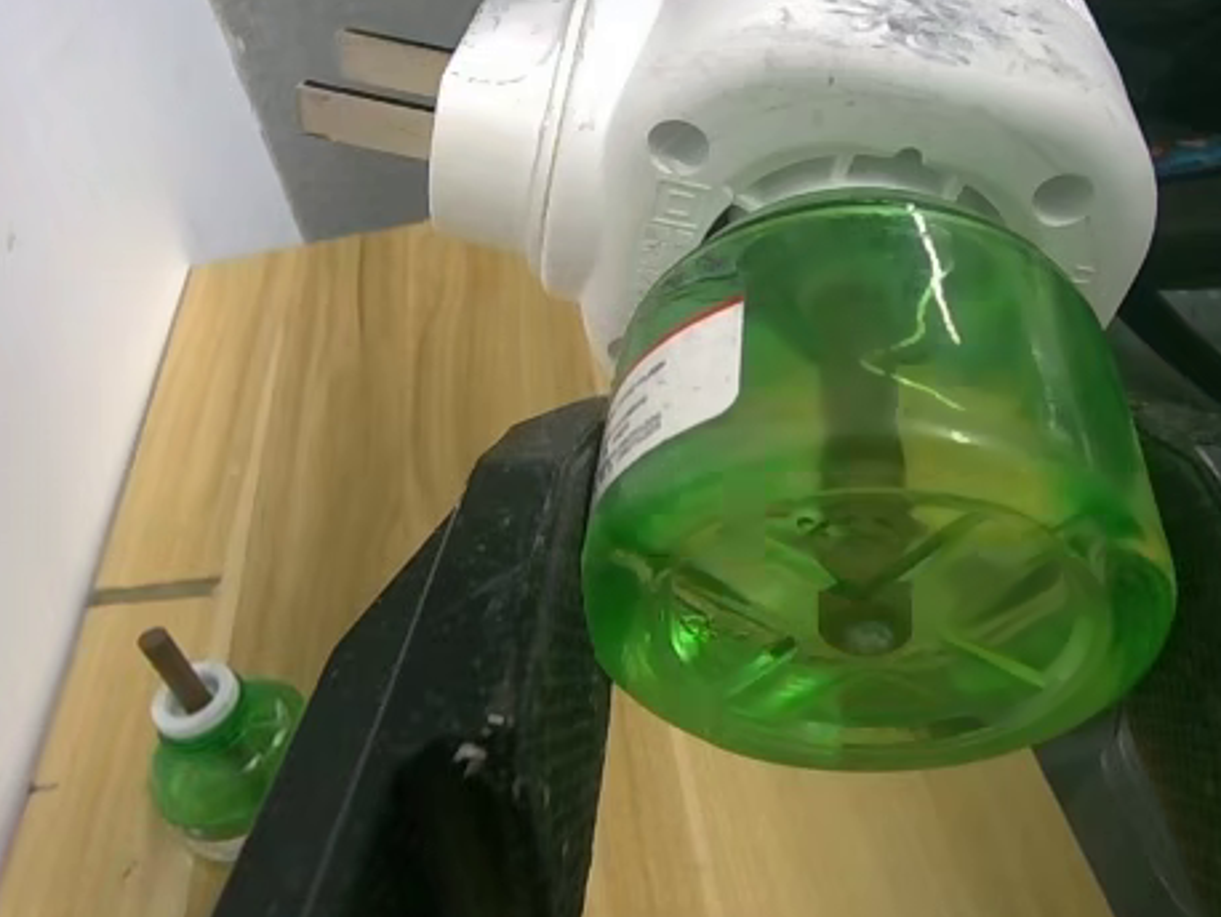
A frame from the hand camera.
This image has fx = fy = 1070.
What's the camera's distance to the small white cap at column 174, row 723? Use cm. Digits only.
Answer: 27.4
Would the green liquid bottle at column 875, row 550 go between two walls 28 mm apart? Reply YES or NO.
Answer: NO
